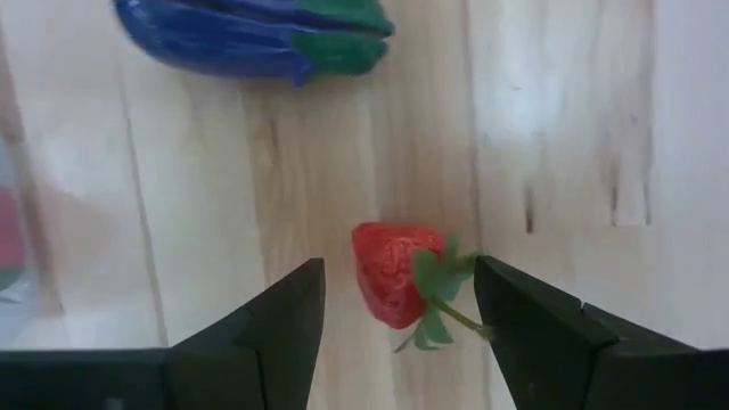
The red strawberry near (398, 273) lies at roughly 10.3cm from the camera.
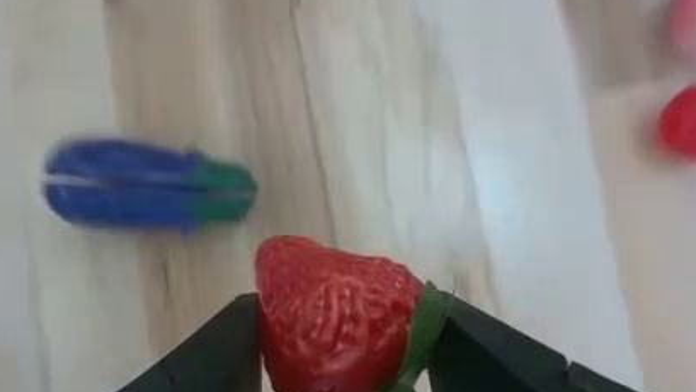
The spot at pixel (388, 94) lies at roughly 21.4cm from the camera.
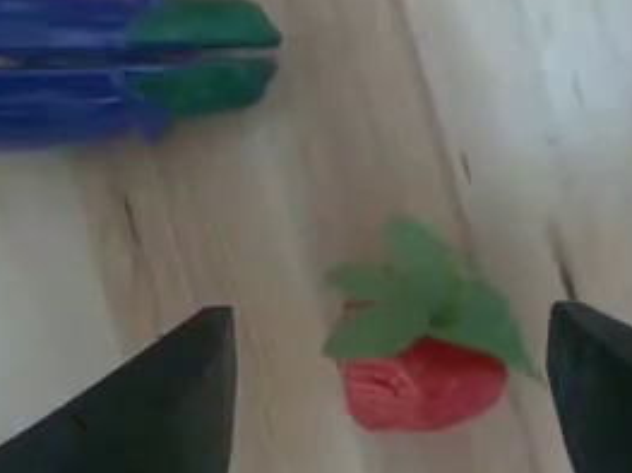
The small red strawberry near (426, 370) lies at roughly 12.7cm from the camera.
